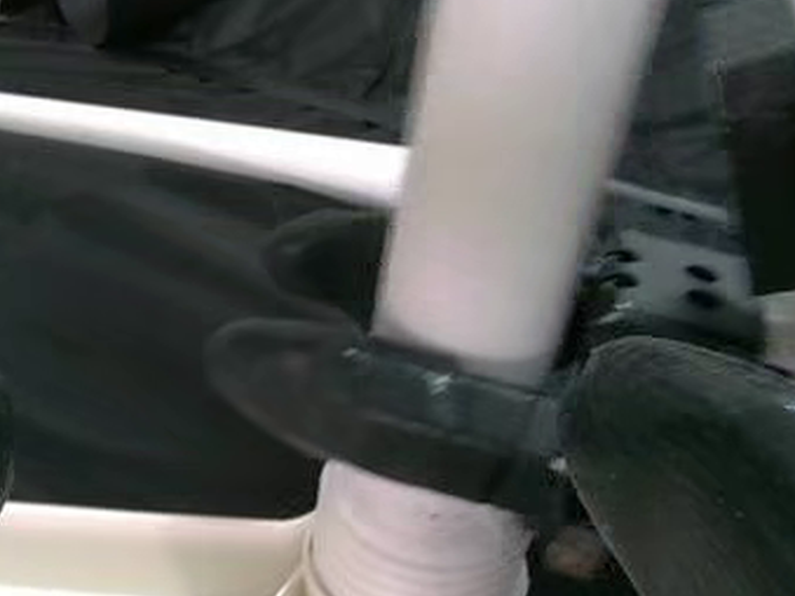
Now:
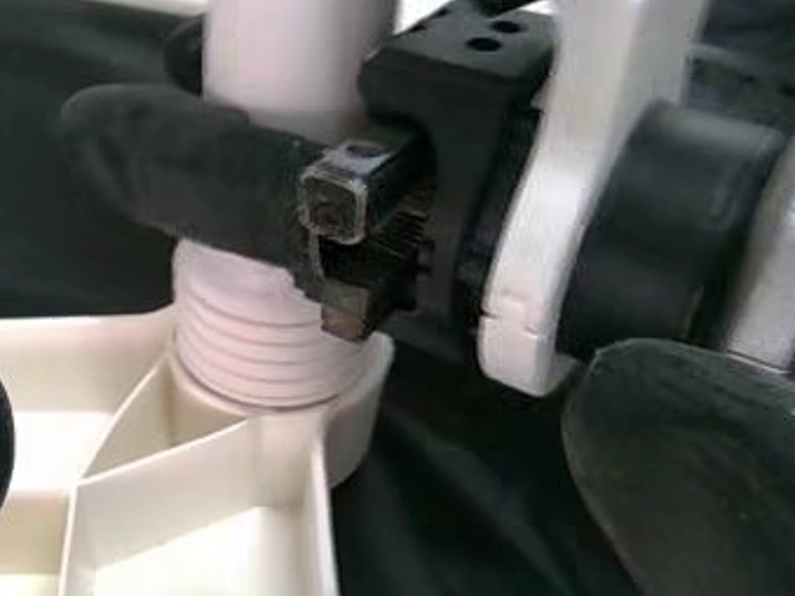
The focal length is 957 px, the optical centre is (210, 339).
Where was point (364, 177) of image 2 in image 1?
moved
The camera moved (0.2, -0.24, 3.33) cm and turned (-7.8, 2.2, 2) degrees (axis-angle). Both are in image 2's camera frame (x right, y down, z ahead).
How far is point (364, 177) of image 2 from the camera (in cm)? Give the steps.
Same point in image 1: it moved, so can't triangulate
Estimated depth ≈ 15.3 cm
